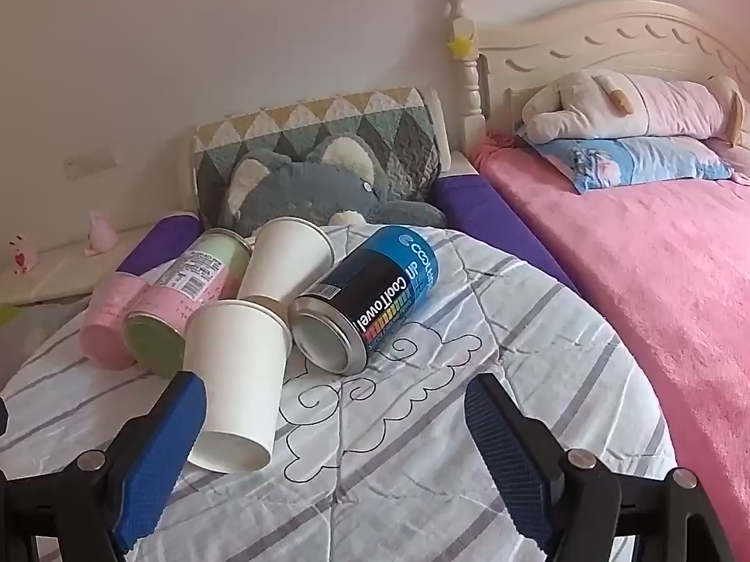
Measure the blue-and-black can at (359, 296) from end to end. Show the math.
Real span ≈ 12.4 cm
Edges: (308, 359), (414, 231)
Apparent span = sqrt((414 - 308)^2 + (359 - 231)^2) = 166 px
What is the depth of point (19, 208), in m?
1.33
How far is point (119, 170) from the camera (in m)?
1.26
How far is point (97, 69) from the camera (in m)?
1.08
